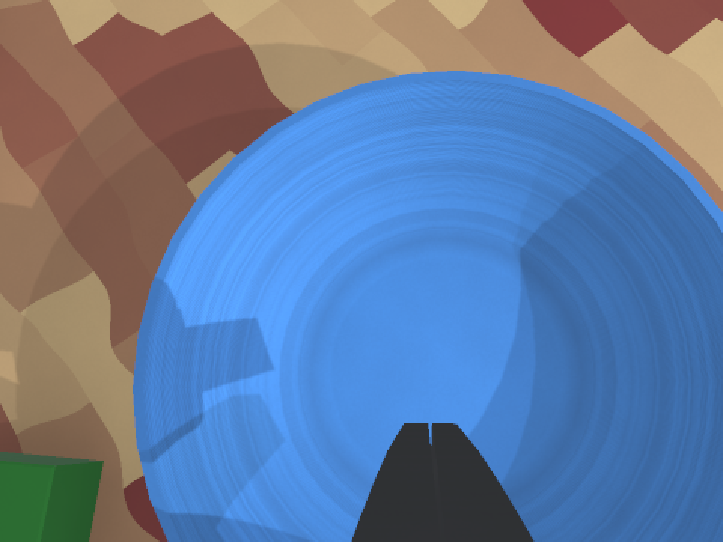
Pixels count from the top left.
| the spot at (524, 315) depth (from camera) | 19.2 cm |
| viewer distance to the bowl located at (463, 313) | 19.5 cm |
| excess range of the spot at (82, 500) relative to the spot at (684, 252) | 2.8 cm |
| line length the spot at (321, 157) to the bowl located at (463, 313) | 6.7 cm |
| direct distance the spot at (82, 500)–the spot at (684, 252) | 19.4 cm |
